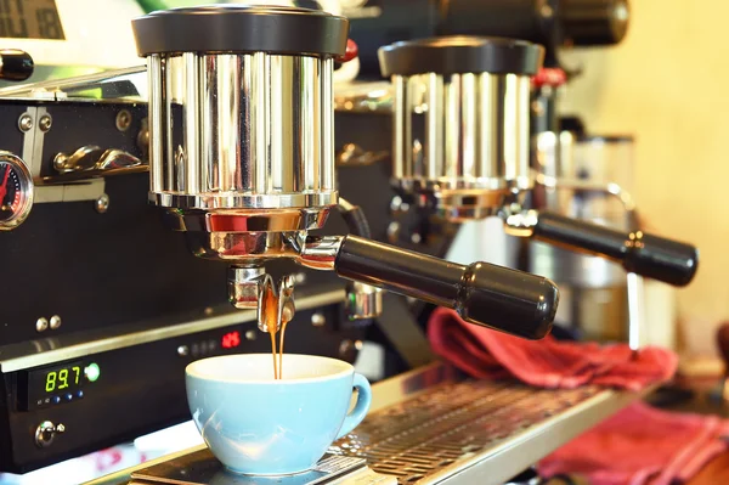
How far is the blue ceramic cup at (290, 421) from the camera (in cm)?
86.8
